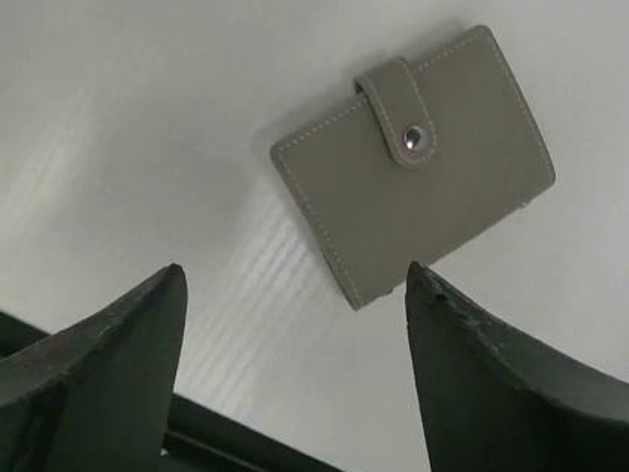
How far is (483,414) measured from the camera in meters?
0.09

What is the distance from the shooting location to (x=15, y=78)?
0.20 metres

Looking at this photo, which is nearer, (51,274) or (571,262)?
(51,274)

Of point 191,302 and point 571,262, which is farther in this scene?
point 571,262

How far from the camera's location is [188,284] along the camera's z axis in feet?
0.76

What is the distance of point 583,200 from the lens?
10.87 inches

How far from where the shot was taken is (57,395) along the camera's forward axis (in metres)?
0.07

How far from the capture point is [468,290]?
10.55 inches

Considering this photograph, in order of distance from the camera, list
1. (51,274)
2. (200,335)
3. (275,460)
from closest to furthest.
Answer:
(51,274) < (200,335) < (275,460)

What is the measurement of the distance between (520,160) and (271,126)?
107 mm

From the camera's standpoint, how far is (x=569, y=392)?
0.08 metres

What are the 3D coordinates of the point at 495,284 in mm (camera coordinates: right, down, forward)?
(83, 22, 272)

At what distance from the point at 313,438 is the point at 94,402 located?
0.19 metres

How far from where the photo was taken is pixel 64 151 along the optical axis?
0.21 m

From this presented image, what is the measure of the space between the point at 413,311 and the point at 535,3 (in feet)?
0.58

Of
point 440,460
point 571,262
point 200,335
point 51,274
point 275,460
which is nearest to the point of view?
point 440,460

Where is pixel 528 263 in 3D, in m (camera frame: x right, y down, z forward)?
(0.100, 0.013, 0.274)

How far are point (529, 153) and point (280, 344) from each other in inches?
5.25

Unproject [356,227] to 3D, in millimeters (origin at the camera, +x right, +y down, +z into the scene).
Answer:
(16, -3, 230)

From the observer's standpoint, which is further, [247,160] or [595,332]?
[595,332]

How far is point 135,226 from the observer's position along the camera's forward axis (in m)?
0.22

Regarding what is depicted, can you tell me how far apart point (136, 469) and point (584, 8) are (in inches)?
10.18

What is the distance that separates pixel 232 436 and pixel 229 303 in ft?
0.19
